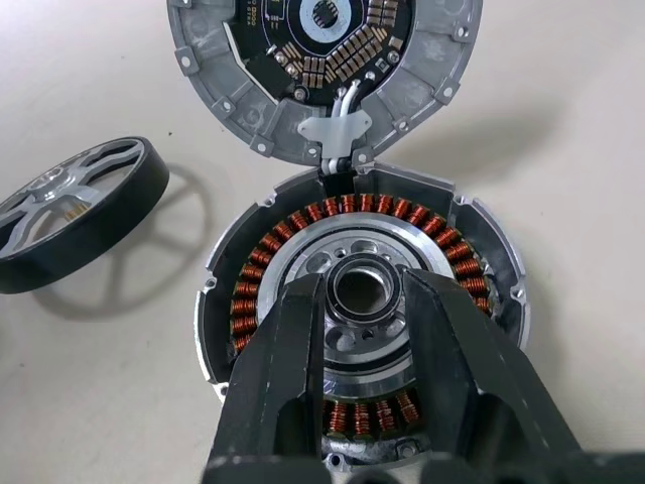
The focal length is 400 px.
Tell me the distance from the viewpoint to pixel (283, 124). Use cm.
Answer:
13.2
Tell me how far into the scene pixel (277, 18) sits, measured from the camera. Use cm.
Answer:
12.0
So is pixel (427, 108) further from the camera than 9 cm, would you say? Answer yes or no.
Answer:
yes
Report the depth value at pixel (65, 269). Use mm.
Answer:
143
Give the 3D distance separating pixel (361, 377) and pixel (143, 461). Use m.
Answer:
0.080
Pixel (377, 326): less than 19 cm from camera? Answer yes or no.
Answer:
yes
